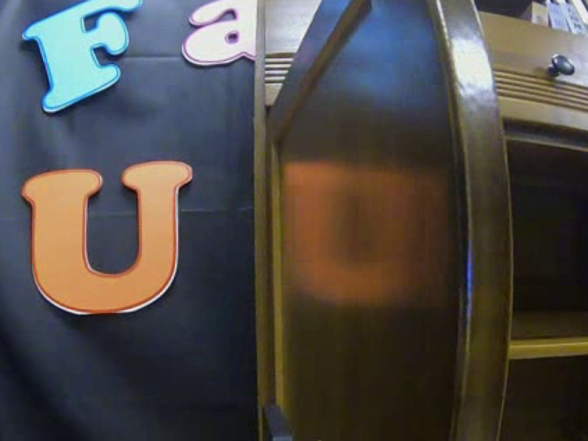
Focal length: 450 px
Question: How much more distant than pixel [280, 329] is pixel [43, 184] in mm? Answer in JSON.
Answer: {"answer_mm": 388}

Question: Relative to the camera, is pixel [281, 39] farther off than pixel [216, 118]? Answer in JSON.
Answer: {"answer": false}

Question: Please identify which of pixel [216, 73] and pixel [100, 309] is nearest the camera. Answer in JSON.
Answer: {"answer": "pixel [100, 309]"}

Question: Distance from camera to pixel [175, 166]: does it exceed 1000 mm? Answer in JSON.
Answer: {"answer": false}

